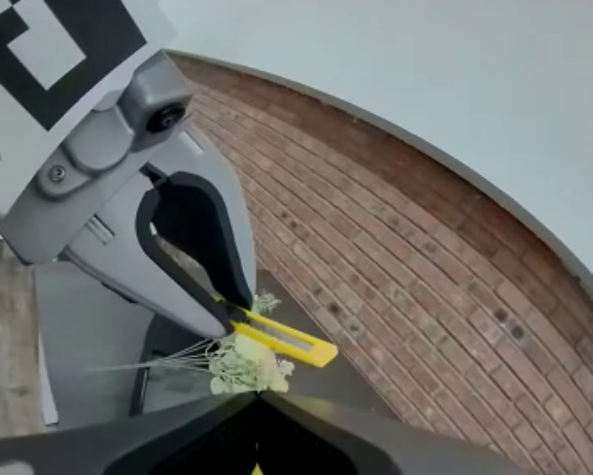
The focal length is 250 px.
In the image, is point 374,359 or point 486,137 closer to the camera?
point 486,137

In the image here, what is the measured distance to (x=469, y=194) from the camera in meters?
0.725

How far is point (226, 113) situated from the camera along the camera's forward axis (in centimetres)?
133.3

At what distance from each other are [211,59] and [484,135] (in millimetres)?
1454

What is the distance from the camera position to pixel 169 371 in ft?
1.070

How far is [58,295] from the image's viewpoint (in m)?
0.341

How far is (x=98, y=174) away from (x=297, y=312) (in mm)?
871

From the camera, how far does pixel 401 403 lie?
28.14 inches

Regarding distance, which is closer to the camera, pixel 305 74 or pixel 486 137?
pixel 486 137

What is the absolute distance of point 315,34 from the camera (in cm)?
91.6

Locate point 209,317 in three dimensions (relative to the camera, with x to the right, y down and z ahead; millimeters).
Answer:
(-47, 43, 128)

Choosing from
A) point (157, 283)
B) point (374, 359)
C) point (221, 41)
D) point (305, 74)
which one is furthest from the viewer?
point (221, 41)

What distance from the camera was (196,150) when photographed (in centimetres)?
12.9

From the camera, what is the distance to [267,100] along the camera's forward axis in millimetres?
1190

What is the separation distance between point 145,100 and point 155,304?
0.287 ft

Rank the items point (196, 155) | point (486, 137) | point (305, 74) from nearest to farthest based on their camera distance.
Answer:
point (196, 155)
point (486, 137)
point (305, 74)

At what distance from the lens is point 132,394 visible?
0.963 feet

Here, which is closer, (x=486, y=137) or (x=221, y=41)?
(x=486, y=137)

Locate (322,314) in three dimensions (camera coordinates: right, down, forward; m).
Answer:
(0.099, 0.279, 0.909)

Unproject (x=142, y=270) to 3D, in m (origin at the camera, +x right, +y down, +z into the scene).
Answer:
(-0.068, 0.014, 0.100)

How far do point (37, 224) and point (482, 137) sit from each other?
85.0 cm

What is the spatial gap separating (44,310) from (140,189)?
0.431m

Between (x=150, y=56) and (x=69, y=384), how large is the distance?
419 millimetres
